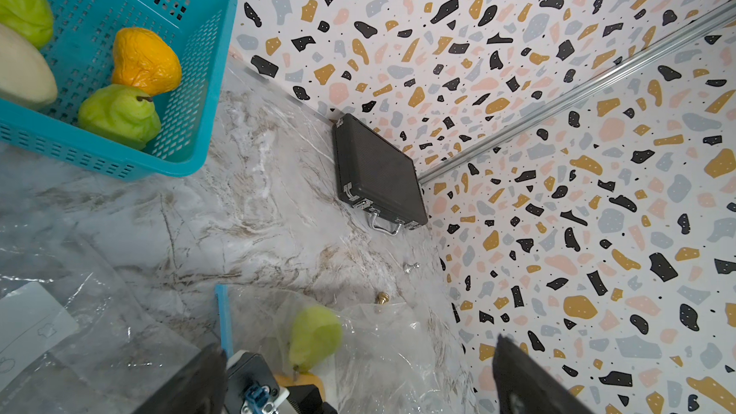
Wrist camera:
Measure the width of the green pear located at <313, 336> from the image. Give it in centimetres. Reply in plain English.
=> The span of the green pear located at <313, 336> from edge to edge is 7 centimetres.
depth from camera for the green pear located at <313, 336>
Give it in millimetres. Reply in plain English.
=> The camera is separated from the green pear located at <313, 336> by 377 millimetres.
